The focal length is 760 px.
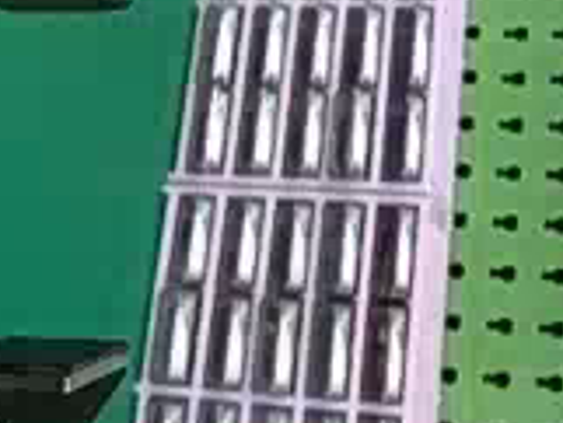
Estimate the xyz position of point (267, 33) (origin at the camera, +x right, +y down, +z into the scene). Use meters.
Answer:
(-0.010, -0.154, 0.664)

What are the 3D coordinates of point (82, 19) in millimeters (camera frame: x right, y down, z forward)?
(-131, -132, 548)

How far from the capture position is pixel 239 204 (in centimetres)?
64.3

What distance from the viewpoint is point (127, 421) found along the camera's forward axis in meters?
0.64

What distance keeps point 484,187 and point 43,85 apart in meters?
0.41

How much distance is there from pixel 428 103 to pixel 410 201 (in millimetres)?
83

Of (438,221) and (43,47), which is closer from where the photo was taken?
(43,47)

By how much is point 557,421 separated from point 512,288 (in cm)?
12.9

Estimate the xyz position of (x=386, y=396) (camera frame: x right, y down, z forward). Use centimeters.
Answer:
(8.1, 14.0, 57.5)

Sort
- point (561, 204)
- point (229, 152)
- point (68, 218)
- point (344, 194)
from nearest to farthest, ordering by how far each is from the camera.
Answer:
point (68, 218)
point (344, 194)
point (229, 152)
point (561, 204)

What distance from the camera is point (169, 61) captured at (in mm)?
662

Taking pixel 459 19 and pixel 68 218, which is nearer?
pixel 68 218

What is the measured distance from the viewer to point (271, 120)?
64.8 centimetres

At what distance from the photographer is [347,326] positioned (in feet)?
1.93

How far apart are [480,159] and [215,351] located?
314 millimetres

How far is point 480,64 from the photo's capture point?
2.468ft

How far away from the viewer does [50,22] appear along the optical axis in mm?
519

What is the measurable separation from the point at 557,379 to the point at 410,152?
0.893 ft

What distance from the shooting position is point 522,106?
0.73 m

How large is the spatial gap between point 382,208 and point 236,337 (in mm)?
153

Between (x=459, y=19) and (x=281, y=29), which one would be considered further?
(x=459, y=19)

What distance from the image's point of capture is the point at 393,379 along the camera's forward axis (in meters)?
0.57

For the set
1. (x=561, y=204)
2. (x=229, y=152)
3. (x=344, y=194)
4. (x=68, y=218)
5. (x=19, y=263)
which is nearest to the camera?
(x=19, y=263)
